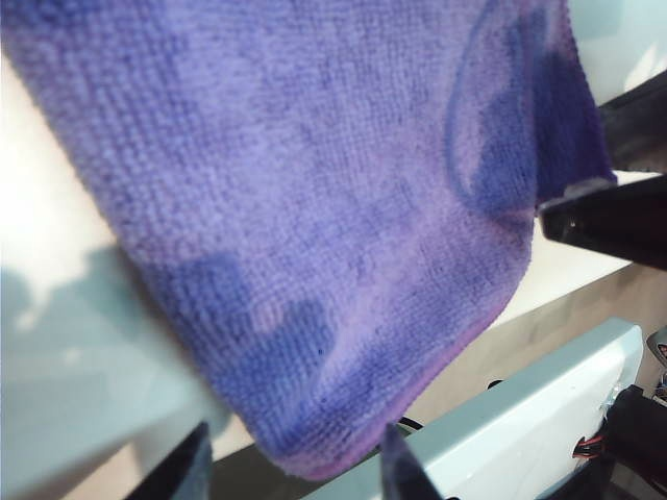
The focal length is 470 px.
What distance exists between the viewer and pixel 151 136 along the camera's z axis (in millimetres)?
84

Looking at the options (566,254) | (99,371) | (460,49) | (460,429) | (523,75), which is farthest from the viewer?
(460,429)

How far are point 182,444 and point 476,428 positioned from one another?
0.734ft

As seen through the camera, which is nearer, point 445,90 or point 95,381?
point 95,381

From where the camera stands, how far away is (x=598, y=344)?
0.374 metres

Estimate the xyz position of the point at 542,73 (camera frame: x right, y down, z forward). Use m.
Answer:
(0.067, -0.060, 0.160)

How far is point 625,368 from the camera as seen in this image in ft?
1.294

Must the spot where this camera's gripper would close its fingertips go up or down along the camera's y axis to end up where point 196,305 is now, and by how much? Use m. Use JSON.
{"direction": "up", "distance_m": 0.027}

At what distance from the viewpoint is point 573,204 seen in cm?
13.4

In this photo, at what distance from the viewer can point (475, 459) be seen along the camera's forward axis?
0.266 meters

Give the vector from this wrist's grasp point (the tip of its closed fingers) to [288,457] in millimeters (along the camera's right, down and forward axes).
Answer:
(-4, 11, 18)

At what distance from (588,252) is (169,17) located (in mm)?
237

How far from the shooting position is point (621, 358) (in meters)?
0.383

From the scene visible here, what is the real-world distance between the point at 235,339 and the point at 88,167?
4.6cm

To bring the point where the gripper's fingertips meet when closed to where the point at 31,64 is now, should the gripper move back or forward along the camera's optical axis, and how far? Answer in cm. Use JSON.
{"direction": "back", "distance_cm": 2.2}

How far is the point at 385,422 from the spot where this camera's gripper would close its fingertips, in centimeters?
3.7

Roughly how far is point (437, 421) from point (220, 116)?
23.2 cm

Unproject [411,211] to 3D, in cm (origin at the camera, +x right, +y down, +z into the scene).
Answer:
(2.1, -1.2, 14.2)

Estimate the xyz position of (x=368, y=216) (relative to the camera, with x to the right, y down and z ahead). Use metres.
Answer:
(0.007, -0.010, 0.130)

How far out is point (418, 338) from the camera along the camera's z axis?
14.2 cm

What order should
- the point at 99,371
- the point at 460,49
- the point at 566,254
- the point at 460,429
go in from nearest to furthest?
the point at 99,371, the point at 460,49, the point at 566,254, the point at 460,429

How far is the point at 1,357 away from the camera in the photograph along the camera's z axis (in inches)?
3.48

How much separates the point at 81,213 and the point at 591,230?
127 millimetres

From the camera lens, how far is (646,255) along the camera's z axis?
0.128 metres

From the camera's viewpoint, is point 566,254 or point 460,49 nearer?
point 460,49

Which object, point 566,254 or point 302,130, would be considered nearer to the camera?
point 302,130

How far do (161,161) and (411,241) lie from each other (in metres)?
0.081
